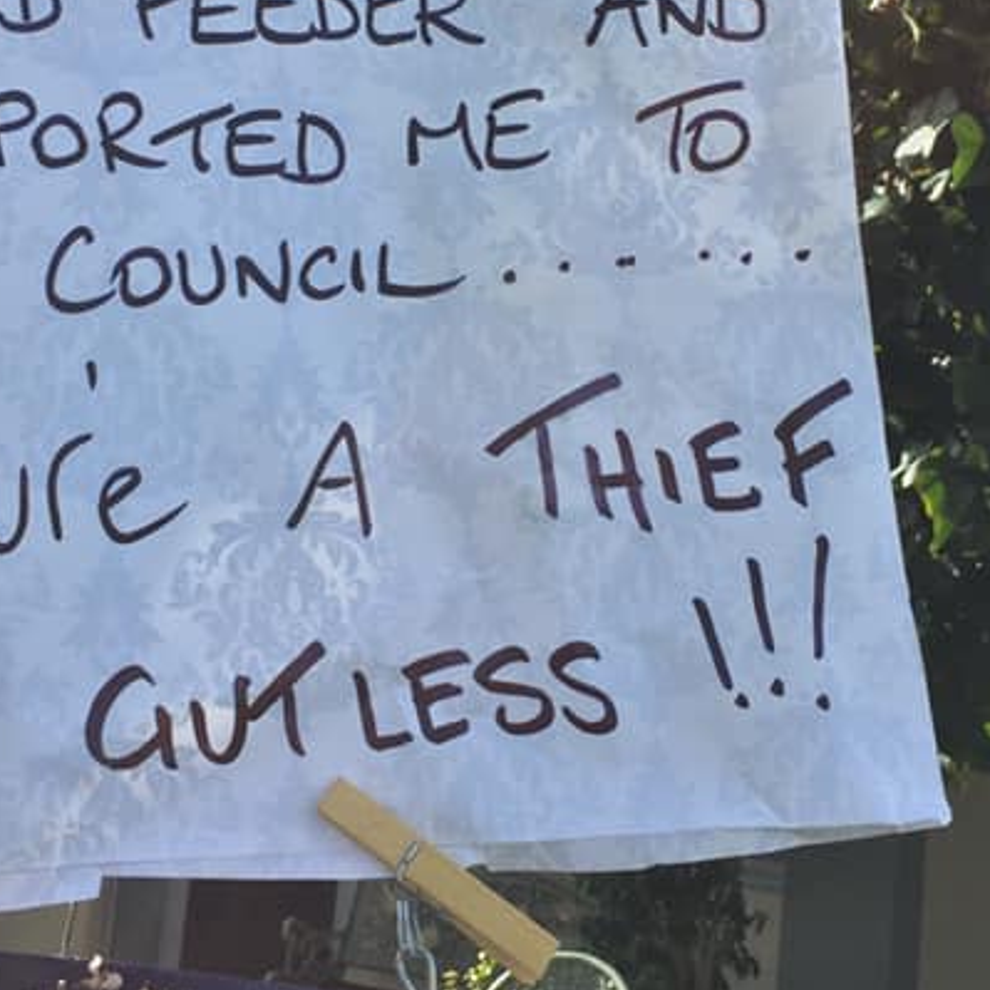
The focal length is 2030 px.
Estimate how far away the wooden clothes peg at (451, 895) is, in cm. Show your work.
Edge pixels: (323, 792), (548, 967)
Physical size ~ 19.1 cm
Size in pixels = sqrt((548 - 323)**2 + (967 - 792)**2) = 285 px
Distance = focal length * physical size / size in pixels = 2030 * 19.1 / 285 = 136.0 cm
